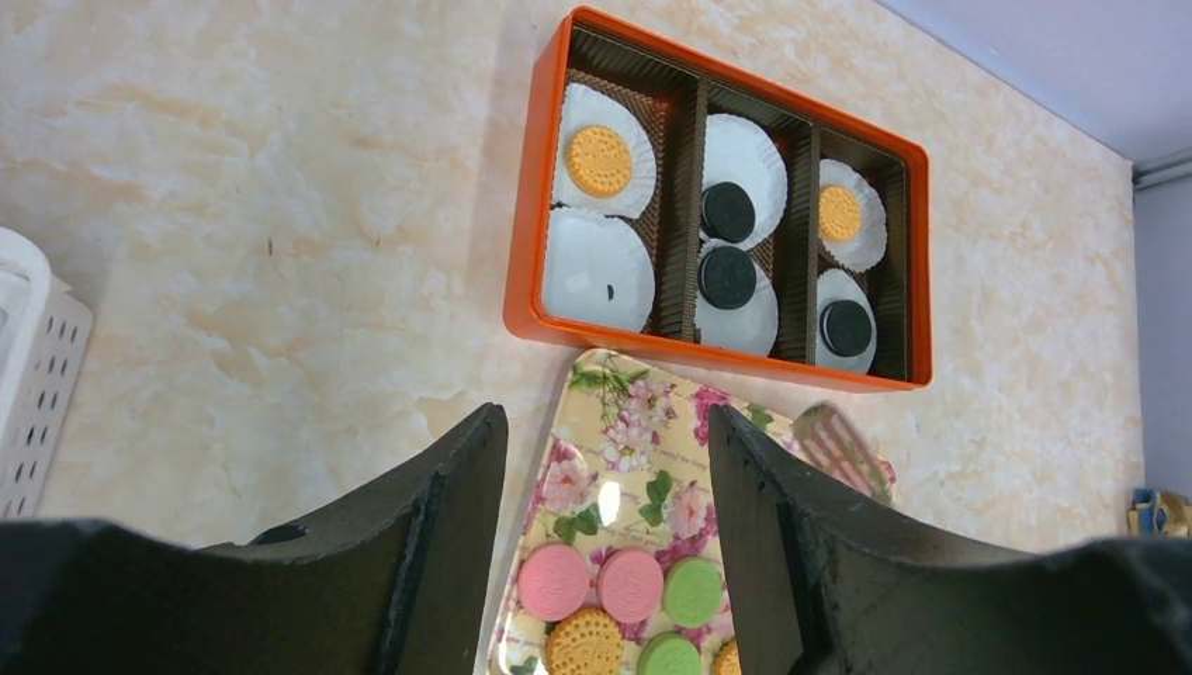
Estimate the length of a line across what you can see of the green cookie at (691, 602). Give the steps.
Actual size: about 4.5 cm
Edges: (687, 628), (698, 558)
Size in pixels = sqrt((698 - 687)^2 + (628 - 558)^2) = 71 px
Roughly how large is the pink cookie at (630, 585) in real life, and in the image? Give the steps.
Actual size: about 4.4 cm
Edges: (630, 550), (630, 622)
Size in pixels = 622 - 550 = 72 px
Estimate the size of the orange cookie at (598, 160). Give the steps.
Actual size: about 4.9 cm
Edges: (582, 128), (615, 193)
Size in pixels = sqrt((615 - 582)^2 + (193 - 128)^2) = 73 px
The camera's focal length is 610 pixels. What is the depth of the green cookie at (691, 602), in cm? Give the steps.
Depth = focal length * actual size / size in pixels = 610 * 4.5 / 71 = 38.7 cm
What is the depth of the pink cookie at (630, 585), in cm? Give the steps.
Depth = focal length * actual size / size in pixels = 610 * 4.4 / 72 = 37.3 cm
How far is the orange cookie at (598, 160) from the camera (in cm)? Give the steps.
Depth = focal length * actual size / size in pixels = 610 * 4.9 / 73 = 40.9 cm
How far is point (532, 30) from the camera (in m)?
0.416
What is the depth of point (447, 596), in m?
0.093
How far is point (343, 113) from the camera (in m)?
0.355
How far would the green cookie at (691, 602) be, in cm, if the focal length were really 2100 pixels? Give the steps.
Depth = focal length * actual size / size in pixels = 2100 * 4.5 / 71 = 133.1 cm
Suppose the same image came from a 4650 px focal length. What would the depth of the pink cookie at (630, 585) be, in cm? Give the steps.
Depth = focal length * actual size / size in pixels = 4650 * 4.4 / 72 = 284.2 cm
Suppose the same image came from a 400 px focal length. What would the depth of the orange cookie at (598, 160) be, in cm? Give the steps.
Depth = focal length * actual size / size in pixels = 400 * 4.9 / 73 = 26.8 cm
